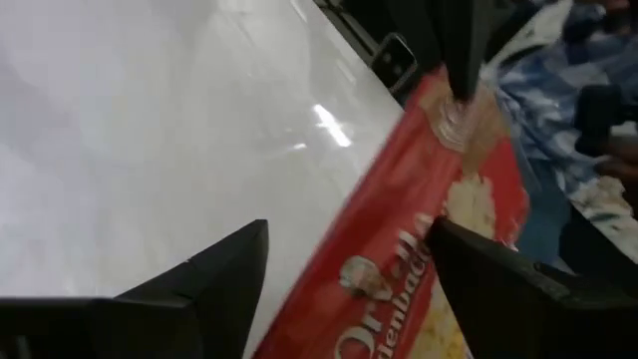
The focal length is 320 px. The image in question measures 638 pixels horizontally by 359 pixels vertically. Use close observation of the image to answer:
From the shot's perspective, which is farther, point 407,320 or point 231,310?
point 407,320

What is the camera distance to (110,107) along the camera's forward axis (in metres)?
0.180

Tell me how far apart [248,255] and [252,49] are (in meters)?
0.236

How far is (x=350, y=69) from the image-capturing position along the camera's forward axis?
13.25 inches

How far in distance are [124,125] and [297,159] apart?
10.6cm

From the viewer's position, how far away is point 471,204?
113 mm

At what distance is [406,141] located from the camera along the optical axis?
9.4 centimetres

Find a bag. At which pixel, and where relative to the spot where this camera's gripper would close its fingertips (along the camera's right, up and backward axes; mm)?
(419, 248), offset (20, -1, 11)

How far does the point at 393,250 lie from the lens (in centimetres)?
9.3

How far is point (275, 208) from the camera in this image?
19.3cm

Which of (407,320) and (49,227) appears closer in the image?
(407,320)

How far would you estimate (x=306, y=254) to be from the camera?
0.607 feet

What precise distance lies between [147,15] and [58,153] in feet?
0.457

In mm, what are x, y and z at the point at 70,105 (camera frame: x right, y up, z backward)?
(-133, 41, -169)

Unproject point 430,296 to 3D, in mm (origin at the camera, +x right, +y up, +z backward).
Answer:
(36, -37, -106)

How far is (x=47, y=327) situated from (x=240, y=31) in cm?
29.3

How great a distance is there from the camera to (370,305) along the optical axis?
92 mm

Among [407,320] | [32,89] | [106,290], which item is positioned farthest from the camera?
[32,89]
